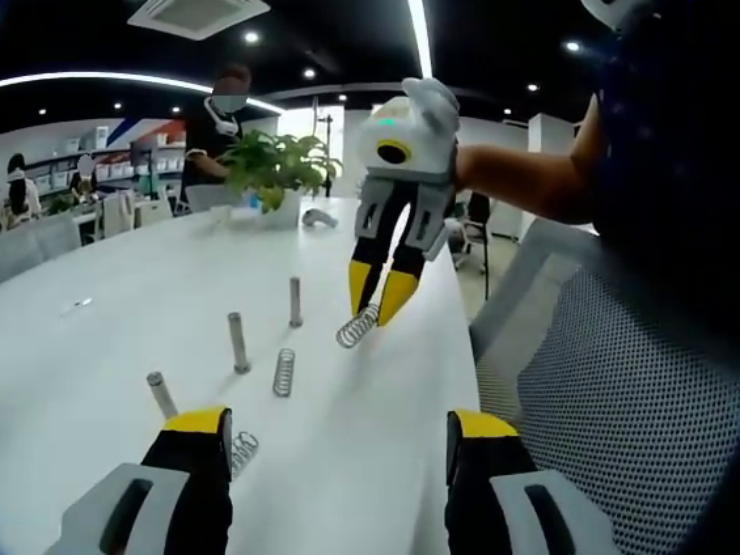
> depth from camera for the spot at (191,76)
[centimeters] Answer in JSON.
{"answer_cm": 281.2}
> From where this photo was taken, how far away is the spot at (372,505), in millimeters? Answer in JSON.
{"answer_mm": 122}
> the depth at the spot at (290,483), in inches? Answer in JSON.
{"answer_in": 5.1}
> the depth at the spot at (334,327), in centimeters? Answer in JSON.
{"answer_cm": 31.5}
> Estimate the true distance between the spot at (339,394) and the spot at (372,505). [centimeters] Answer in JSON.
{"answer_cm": 10.4}
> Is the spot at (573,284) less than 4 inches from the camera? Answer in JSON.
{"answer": false}
